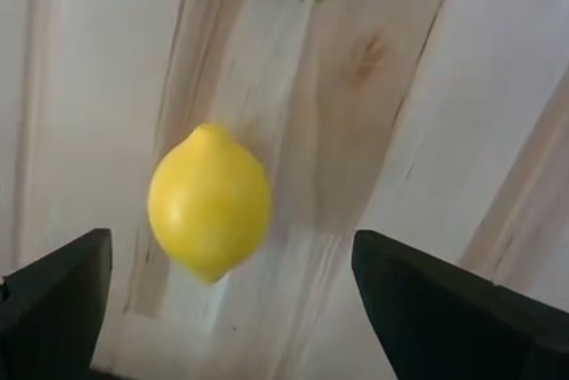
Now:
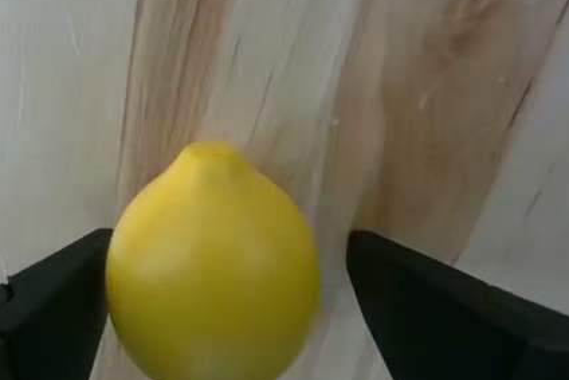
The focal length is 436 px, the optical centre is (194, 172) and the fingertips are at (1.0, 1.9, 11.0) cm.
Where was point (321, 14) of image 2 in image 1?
[279, 55]
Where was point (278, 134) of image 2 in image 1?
[254, 122]
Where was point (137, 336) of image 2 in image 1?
[163, 232]
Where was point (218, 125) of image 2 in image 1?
[218, 114]
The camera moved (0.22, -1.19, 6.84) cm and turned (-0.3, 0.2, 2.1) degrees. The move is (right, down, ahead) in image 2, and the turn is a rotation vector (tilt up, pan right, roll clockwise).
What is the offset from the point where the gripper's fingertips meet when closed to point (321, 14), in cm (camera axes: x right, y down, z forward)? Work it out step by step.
Match in image 1: (279, 55)
Lens distortion: small
Corrected for the turn = (279, 55) rotated by (0.3, -0.2, -2.1) degrees = (273, 50)
Parallax in x = 273 - 321 = -48 px
Pixels from centre = 273 - 194 = 79 px
Depth = (focal length * move right - pixels from centre * move ahead) / parallax = (436 * 0.22 - 79 * 6.84) / (-48) = (95.92 - 540.36) / (-48) = -444.44 / (-48) = 9.3 cm
Right of the camera = (x - centre x) * depth / focal length = (321 - 194) * 9.3 / 436 = 2.7 cm
Down from the camera = (y - centre y) * depth / focal length = (14 - 172) * 9.3 / 436 = -3.4 cm
From the fingertips = (right, down, depth) - fingertips = (2.7, -3.4, 9.3) - (1.0, 1.9, 11.0) = (1.7, -5.3, -1.7) cm
Between the fingers? no
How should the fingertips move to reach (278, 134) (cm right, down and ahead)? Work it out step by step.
Match in image 1: (254, 122)
Lens distortion: small
Corrected for the turn = (254, 122) rotated by (0.3, -0.2, -2.1) degrees = (251, 118)
Parallax in x = 251 - 278 = -27 px
Pixels from centre = 251 - 194 = 57 px
Depth = (focal length * move right - pixels from centre * move ahead) / parallax = (436 * 0.22 - 57 * 6.84) / (-27) = (95.92 - 389.88) / (-27) = -293.96 / (-27) = 10.9 cm
Right of the camera = (x - centre x) * depth / focal length = (278 - 194) * 10.9 / 436 = 2.1 cm
Down from the camera = (y - centre y) * depth / focal length = (134 - 172) * 10.9 / 436 = -0.9 cm
From the fingertips = (right, down, depth) - fingertips = (2.1, -0.9, 10.9) - (1.0, 1.9, 11.0) = (1.1, -2.8, -0.1) cm
Between the fingers? no
